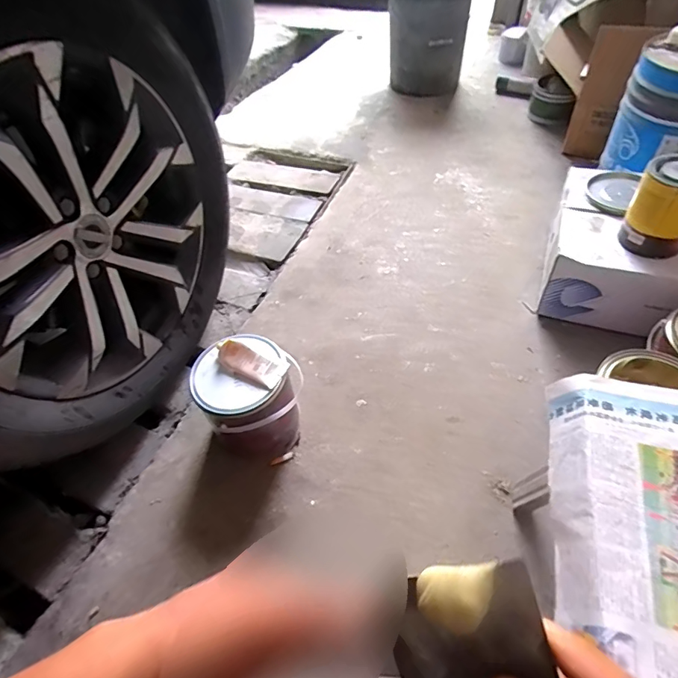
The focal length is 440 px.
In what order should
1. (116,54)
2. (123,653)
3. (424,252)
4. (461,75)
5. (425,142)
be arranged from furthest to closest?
1. (461,75)
2. (425,142)
3. (424,252)
4. (116,54)
5. (123,653)

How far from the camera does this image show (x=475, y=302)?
1021 mm

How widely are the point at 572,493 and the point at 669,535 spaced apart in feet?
0.296

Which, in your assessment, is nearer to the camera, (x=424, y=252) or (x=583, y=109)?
(x=424, y=252)

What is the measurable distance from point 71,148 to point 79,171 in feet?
0.139

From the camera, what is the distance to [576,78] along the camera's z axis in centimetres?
128.9

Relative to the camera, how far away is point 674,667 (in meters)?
0.383

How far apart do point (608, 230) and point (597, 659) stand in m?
0.897

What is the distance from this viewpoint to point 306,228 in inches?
49.49

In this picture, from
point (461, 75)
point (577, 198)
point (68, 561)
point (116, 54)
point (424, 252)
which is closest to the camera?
point (116, 54)

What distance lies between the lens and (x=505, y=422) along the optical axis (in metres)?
0.814

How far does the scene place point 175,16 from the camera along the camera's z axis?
76.0 cm

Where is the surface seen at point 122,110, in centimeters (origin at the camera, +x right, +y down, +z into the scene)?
(-35.3, -37.1, 72.2)

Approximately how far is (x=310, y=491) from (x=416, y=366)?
1.072 ft

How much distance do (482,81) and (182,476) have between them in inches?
73.42

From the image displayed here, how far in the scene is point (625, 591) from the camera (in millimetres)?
415

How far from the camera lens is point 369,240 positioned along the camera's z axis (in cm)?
118.9

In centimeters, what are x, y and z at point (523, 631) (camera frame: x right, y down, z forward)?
(7.6, 12.1, 18.5)

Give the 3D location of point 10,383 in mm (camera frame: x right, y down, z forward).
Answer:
(-450, 61, 610)

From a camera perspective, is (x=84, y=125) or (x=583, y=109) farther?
(x=583, y=109)

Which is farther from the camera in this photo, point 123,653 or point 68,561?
point 68,561

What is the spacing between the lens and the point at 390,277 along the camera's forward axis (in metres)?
1.095

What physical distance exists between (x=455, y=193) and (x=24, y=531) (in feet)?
4.262
